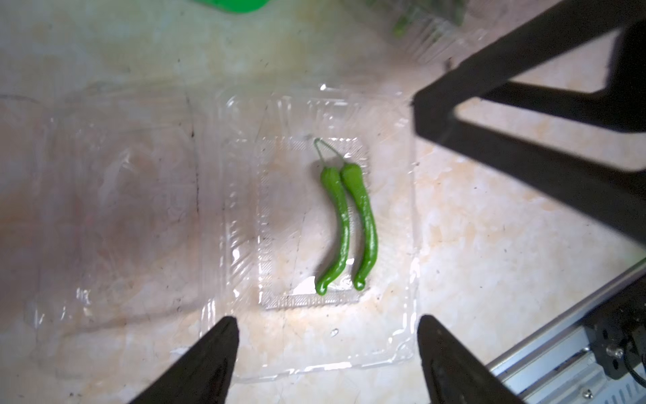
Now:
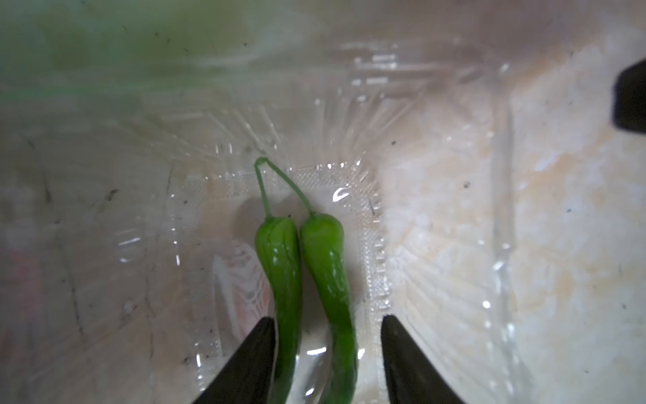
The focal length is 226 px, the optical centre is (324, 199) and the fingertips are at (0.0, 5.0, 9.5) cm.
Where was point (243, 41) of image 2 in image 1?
[305, 69]
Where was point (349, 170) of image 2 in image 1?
[351, 143]
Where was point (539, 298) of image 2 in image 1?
[455, 236]
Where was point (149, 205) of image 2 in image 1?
[245, 148]
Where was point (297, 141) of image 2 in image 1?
[326, 124]
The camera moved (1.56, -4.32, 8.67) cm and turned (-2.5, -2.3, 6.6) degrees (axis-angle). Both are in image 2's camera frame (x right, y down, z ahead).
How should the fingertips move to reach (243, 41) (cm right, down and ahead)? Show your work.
Match in image 1: (305, 69)
Lens distortion: small
Without the rotation = (305, 69) rotated by (2.5, 2.3, -6.6) degrees = (298, 59)
Parallax in x = 298 − 243 = 55 px
Pixels from centre = 298 − 324 = -26 px
Depth = (focal length × move right − pixels from centre × move ahead) / parallax = (226 × 1.56 − (-26) × 8.67) / 55 = (352.56 − (-225.42)) / 55 = 577.98 / 55 = 10.5 cm
Right of the camera ≈ -3.8 cm
Down from the camera ≈ -6.9 cm
Offset = (right, down, depth) − fingertips = (-3.8, -6.9, 10.5) − (0.0, 5.0, 9.5) = (-3.8, -11.9, 1.0) cm
Would closing now pinch that exact spot? no
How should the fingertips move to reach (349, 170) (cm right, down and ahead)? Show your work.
Match in image 1: (351, 143)
Lens distortion: small, but non-square pixels can throw off triangulation
Depth ≈ 11.2 cm
Right of the camera = (x − centre x) × depth / focal length = (349 − 324) × 11.2 / 226 = 1.2 cm
Down from the camera = (y − centre y) × depth / focal length = (170 − 199) × 11.2 / 226 = -1.4 cm
Offset = (right, down, depth) − fingertips = (1.2, -1.4, 11.2) − (0.0, 5.0, 9.5) = (1.2, -6.4, 1.7) cm
Would closing now pinch that exact spot? no
